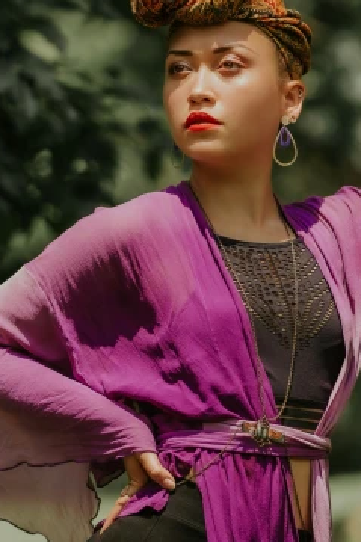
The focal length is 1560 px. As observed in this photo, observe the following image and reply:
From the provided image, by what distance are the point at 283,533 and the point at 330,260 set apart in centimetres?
49

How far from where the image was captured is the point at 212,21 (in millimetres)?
2686

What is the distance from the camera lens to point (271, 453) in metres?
2.56

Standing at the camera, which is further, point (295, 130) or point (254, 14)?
point (295, 130)

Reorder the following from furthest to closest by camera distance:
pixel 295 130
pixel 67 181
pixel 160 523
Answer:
pixel 295 130
pixel 67 181
pixel 160 523

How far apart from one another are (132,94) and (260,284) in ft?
7.67

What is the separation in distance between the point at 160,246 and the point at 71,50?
1394 centimetres

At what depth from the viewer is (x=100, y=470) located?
9.24ft

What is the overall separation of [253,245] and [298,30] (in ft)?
1.33

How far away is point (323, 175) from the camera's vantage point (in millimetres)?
18637

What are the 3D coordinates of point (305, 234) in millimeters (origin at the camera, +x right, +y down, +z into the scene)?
(223, -65, 2775)

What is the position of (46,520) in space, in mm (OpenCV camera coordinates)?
(-243, 451, 2839)

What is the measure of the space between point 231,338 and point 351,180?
16164 mm

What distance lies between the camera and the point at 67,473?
2814 millimetres

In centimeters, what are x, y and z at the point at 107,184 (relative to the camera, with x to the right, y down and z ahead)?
(-21, -25, 461)

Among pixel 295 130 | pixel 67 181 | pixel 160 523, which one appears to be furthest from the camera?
pixel 295 130

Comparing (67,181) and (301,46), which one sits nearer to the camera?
(301,46)

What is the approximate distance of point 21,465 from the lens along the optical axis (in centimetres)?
279

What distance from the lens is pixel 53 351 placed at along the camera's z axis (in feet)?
8.88

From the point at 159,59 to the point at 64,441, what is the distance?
12658 mm

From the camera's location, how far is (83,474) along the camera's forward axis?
2821mm

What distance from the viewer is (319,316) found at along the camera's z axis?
2660mm

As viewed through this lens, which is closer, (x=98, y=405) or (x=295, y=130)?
(x=98, y=405)
